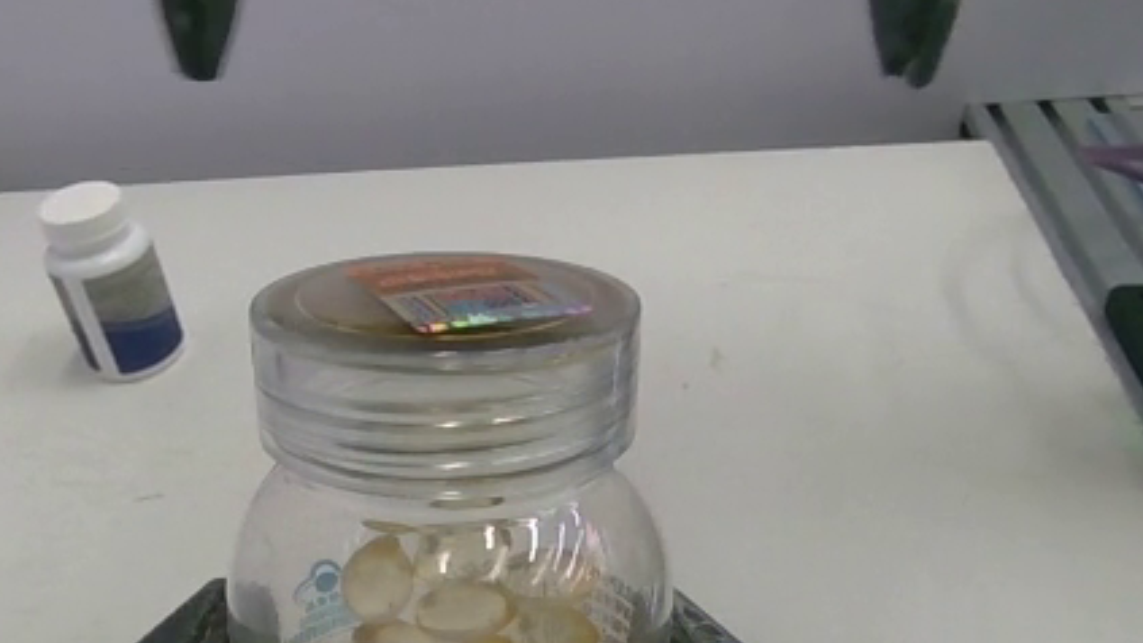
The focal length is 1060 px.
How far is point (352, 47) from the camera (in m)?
0.65
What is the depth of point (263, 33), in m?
0.66
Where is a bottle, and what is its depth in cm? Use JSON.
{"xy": [106, 271], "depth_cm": 48.3}
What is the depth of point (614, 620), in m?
0.11
